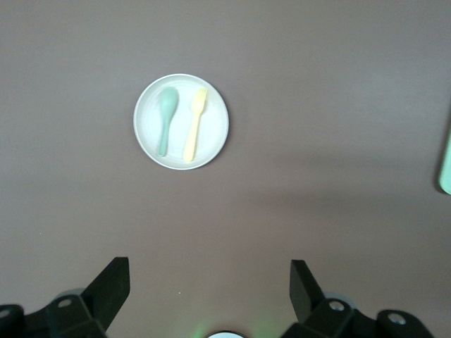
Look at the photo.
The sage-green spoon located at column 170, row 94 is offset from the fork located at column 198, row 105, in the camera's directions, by 2.4 inches to the left, 0.9 inches up and 0.1 inches forward.
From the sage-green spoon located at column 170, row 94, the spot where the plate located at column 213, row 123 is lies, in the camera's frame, 3.6 inches to the right, 2.4 inches down and 0.4 inches forward.
